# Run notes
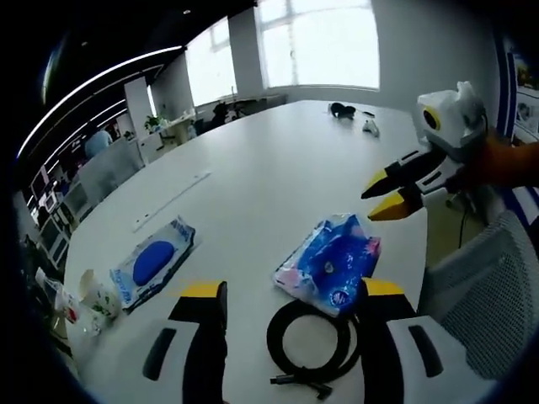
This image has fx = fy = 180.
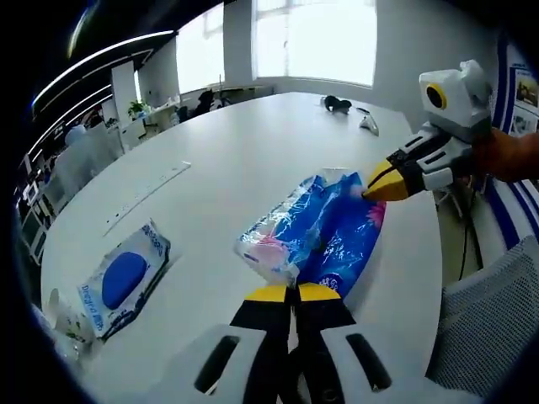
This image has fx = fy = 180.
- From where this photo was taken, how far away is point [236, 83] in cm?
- About 231.8 cm
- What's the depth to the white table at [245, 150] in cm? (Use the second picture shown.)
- About 45.0 cm
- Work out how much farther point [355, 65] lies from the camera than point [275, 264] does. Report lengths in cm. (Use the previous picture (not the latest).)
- About 123.1 cm
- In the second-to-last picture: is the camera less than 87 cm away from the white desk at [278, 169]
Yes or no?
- Yes
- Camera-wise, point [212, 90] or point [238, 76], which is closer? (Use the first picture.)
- Point [238, 76]
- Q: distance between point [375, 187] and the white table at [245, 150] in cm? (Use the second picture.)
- About 37.2 cm
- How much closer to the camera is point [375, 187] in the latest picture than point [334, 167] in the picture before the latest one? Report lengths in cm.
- 28.1 cm
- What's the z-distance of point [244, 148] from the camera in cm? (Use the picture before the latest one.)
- About 63.5 cm
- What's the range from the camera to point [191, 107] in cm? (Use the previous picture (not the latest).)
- About 349.8 cm
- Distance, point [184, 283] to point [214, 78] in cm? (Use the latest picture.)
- About 359.3 cm
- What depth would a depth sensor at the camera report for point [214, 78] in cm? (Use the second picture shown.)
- About 247.5 cm
